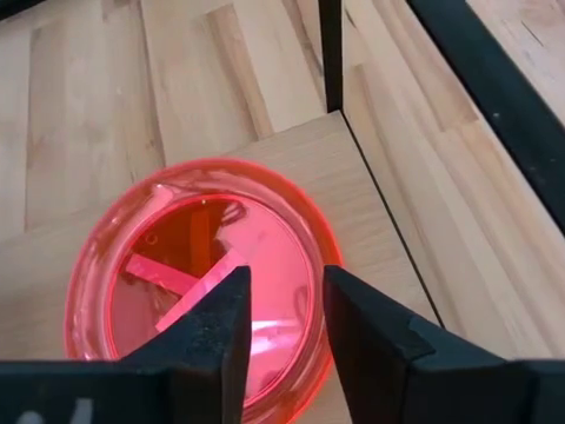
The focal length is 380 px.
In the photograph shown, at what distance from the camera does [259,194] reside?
22.5 cm

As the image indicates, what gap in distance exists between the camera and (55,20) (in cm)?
42.4

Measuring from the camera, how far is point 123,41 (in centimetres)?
38.4

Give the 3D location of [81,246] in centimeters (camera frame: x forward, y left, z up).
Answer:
(24.7, 13.6, -2.3)

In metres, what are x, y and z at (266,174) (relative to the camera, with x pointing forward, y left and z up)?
(0.224, 0.010, 0.022)

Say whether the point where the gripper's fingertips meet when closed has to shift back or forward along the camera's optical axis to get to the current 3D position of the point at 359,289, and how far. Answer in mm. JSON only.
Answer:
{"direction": "back", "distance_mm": 20}

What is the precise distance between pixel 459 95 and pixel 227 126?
0.178 m

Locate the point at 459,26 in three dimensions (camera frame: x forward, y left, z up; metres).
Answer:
(0.311, -0.139, 0.147)

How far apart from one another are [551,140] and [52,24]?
50.3 centimetres

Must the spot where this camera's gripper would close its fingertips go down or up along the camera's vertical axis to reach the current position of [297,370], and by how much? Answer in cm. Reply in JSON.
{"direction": "down", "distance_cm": 5.9}

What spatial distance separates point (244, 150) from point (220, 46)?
15.5cm

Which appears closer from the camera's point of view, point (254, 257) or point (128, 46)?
point (254, 257)

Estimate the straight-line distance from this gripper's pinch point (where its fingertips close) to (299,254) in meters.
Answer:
0.102

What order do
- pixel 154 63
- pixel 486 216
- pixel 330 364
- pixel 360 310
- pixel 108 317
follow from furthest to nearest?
pixel 154 63 > pixel 486 216 > pixel 108 317 > pixel 330 364 > pixel 360 310

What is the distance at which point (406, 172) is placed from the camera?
272 mm

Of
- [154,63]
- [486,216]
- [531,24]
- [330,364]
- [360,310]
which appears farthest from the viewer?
[154,63]

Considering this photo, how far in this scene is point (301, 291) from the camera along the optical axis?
8.08 inches

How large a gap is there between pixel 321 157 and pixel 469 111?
0.124 m

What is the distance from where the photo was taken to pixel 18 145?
0.356 metres

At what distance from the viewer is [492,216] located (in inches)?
9.86

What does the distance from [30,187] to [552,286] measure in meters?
0.406

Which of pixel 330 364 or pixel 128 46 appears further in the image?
pixel 128 46

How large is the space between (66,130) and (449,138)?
1.098 ft

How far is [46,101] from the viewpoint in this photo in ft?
1.224

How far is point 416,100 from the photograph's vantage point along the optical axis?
0.293 meters

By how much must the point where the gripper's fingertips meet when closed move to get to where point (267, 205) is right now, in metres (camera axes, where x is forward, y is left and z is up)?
(0.114, 0.011, 0.023)

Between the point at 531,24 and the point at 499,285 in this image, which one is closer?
the point at 499,285
